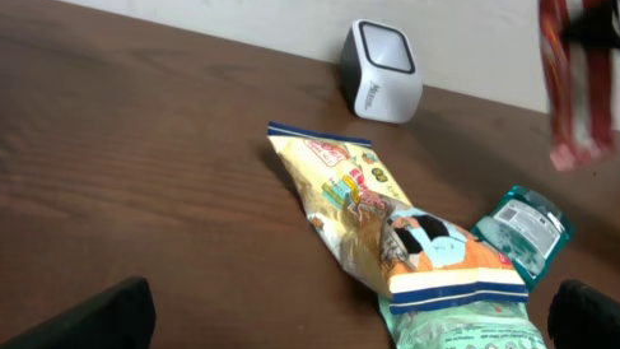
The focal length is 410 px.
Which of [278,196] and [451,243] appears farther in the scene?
[278,196]

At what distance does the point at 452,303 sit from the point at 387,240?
59 millimetres

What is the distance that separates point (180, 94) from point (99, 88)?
7.1 centimetres

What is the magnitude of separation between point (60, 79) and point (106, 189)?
0.15m

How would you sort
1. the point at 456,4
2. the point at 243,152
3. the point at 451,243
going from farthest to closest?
the point at 456,4, the point at 243,152, the point at 451,243

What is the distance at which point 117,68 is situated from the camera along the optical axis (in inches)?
17.21

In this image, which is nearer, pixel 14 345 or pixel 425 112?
pixel 14 345

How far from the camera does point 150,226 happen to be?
29.9cm

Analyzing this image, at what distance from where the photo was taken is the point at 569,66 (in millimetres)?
271

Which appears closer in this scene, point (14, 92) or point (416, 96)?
point (14, 92)

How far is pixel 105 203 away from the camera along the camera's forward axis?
0.30 m

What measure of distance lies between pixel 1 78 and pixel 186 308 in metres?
0.27

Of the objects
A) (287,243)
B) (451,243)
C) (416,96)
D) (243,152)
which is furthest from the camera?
(416,96)

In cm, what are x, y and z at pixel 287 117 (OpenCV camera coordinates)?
(-2.4, -6.3, 46.0)

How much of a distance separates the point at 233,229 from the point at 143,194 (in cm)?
7.2

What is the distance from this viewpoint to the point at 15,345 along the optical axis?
0.07m

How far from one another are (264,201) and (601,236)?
411 mm

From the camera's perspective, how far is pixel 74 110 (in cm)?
36.8

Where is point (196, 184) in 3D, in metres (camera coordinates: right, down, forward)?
(-0.090, 0.007, 0.344)

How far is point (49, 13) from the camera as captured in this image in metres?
0.48

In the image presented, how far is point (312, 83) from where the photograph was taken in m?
0.55

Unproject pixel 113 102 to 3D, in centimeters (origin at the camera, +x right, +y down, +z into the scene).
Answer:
(-17.8, -6.6, 39.2)

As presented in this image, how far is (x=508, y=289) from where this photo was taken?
0.28 metres
